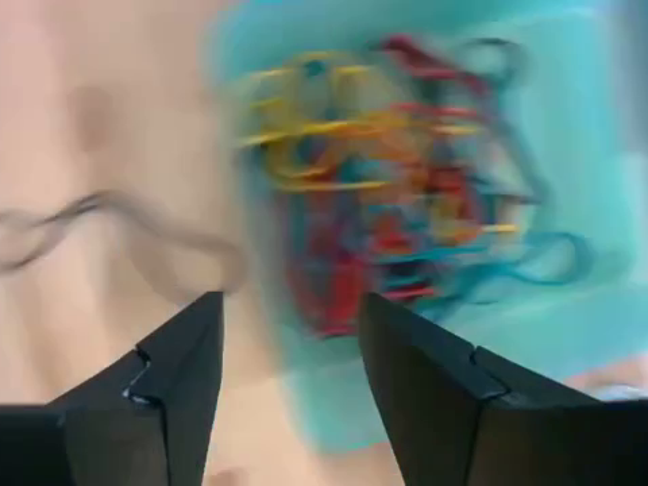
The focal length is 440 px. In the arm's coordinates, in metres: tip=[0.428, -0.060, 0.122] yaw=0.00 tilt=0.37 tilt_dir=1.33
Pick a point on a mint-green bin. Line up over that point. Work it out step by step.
Mint-green bin: at (571, 328)
Going straight down, the gripper lands at: (256, 274)
Offset right in the picture ≈ 0.192 m
Offset up in the picture ≈ -0.034 m
Picture right, in the arm's axes = (cos(yaw), sin(yaw)) = (cos(0.00), sin(0.00)) = (1.000, 0.000)
Picture up, in the arm's axes = (-sin(yaw), cos(yaw)) = (0.000, 1.000)
Move = offset right × picture right + offset up × picture up = 0.192 × (1.000, 0.000) + (-0.034) × (0.000, 1.000) = (0.192, -0.034) m
New position = tip + move = (0.428, -0.060) + (0.192, -0.034) = (0.620, -0.094) m
Distance to move = √(0.192² + (-0.034)²) = 0.195 m
Lined up before the move (within 0.02 m)? 0.195 ≥ 0.02, so no
